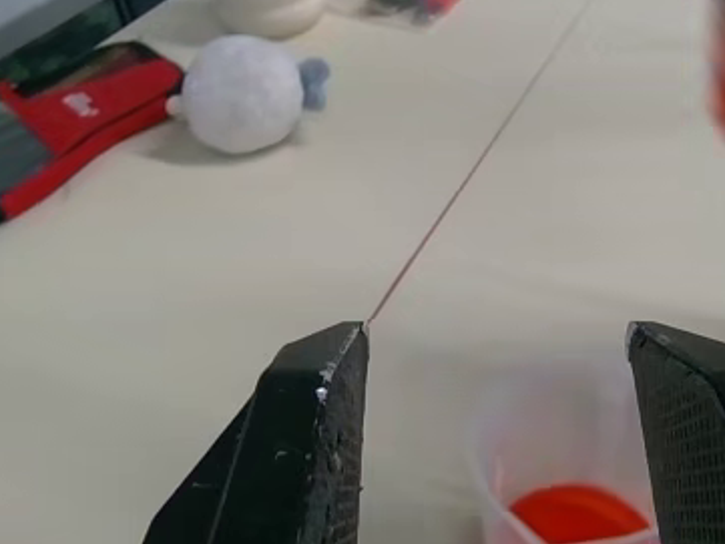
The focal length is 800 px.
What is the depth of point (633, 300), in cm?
40.8
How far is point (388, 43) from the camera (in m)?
0.644
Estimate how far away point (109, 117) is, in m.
0.558
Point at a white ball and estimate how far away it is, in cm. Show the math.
Location: (246, 95)
Edges: (186, 77), (301, 117)
Size in pixels = √((301 - 186)² + (117 - 77)²) = 122 px
Physical size ≈ 7.8 cm
Distance from the camera = focal length × physical size / size in pixels = 800 × 7.8 / 122 = 51.1 cm
